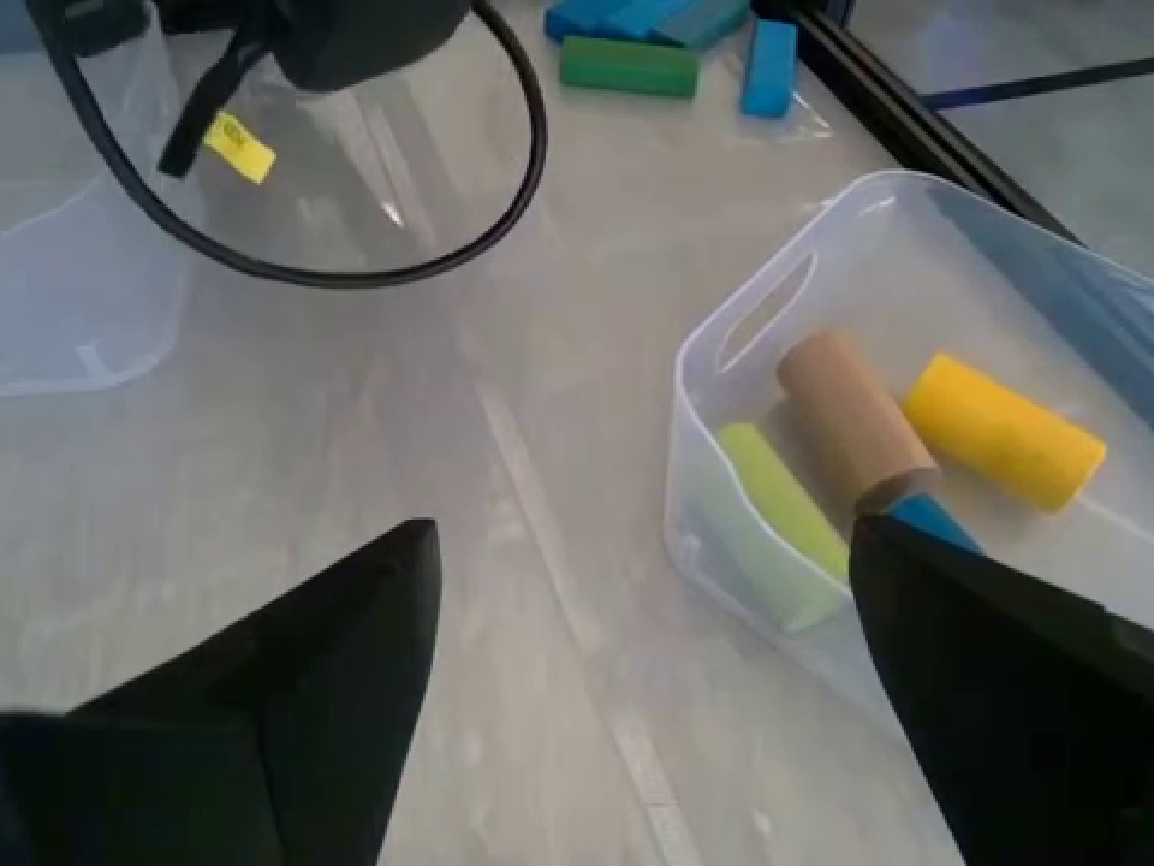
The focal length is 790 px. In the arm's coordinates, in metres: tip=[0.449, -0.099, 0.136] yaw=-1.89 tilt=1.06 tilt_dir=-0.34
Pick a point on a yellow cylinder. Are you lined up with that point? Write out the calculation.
Yellow cylinder: pixel (1003, 429)
Spot straight below the gripper: (579, 820)
Error right in the picture ≈ 0.143 m
Error up in the picture ≈ 0.117 m
Picture right, in the arm's axes = (cos(yaw), sin(yaw)) = (cos(-1.89), sin(-1.89)) = (-0.314, -0.949)
Picture up, in the arm's axes = (-sin(yaw), cos(yaw)) = (0.949, -0.314)
Move = error right × picture right + error up × picture up = 0.143 × (-0.314, -0.949) + 0.117 × (0.949, -0.314) = (0.066, -0.172) m
Target = tip + move = (0.449, -0.099) + (0.066, -0.172) = (0.515, -0.271) m
Distance to move = √(0.066² + (-0.172)²) = 0.184 m
Lined up (within 0.02 m)? 0.184 ≥ 0.02, so no
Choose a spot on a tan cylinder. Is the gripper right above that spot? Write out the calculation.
Tan cylinder: pixel (854, 410)
Spot straight below the gripper: (579, 820)
Error right in the picture ≈ 0.090 m
Error up in the picture ≈ 0.119 m
Picture right, in the arm's axes = (cos(yaw), sin(yaw)) = (cos(-1.89), sin(-1.89)) = (-0.314, -0.949)
Picture up, in the arm's axes = (-sin(yaw), cos(yaw)) = (0.949, -0.314)
Move = error right × picture right + error up × picture up = 0.090 × (-0.314, -0.949) + 0.119 × (0.949, -0.314) = (0.085, -0.123) m
Target = tip + move = (0.449, -0.099) + (0.085, -0.123) = (0.534, -0.222) m
Distance to move = √(0.085² + (-0.123)²) = 0.150 m
Lined up (within 0.02 m)? 0.150 ≥ 0.02, so no
